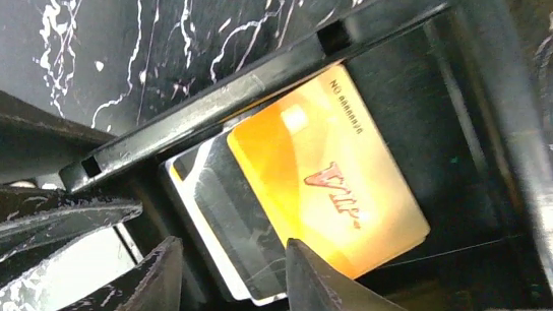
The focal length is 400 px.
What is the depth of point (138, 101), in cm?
21.1
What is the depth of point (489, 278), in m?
0.16
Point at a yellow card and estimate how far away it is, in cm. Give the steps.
Pixel: (313, 157)
Edge pixels: (267, 215), (388, 148)
Span in pixels = sqrt((388 - 267)**2 + (215 - 148)**2) = 138 px
Physical span ~ 5.9 cm
Distance from the camera = focal length * physical span / span in pixels = 400 * 5.9 / 138 = 17.1 cm
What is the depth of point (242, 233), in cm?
20.1
